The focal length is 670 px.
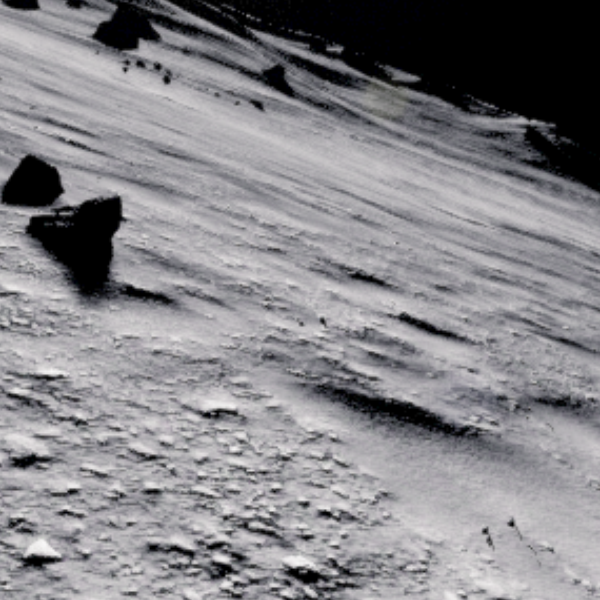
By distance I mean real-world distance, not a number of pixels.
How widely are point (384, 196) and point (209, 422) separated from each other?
12.3m

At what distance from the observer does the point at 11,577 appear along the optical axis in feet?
5.15

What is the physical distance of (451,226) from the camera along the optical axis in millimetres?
13685

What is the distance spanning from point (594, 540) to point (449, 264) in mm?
6437

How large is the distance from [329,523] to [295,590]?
359 mm

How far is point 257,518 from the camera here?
6.69ft

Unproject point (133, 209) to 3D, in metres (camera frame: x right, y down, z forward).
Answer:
(-1.18, -0.69, 5.23)

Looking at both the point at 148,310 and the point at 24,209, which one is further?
the point at 24,209

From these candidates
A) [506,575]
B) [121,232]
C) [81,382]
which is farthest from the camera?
[121,232]

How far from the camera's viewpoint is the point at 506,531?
2.45 meters

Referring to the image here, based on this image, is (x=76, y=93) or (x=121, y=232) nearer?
(x=121, y=232)

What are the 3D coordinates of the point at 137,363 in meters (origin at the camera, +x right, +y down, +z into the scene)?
(-0.59, 0.23, 2.76)

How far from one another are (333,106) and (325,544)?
170 ft

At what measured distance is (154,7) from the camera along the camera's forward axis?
2549 inches

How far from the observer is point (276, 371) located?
3.17 meters

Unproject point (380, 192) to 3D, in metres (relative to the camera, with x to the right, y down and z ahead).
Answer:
(1.83, -2.42, 14.81)

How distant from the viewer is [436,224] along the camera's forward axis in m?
13.0

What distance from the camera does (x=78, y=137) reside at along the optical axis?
296 inches

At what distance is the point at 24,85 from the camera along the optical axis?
1019cm

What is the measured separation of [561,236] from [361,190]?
35.7 ft

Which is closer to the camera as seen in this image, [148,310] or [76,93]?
[148,310]

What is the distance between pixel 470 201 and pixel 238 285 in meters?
18.8

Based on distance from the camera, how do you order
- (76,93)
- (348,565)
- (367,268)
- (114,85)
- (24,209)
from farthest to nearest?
(114,85) > (76,93) > (367,268) > (24,209) > (348,565)
